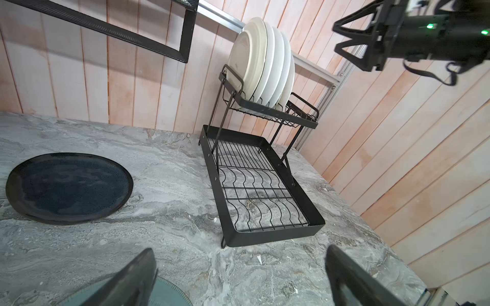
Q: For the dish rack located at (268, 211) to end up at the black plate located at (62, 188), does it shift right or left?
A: Left
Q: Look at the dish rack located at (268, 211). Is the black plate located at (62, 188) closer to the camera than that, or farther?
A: Closer
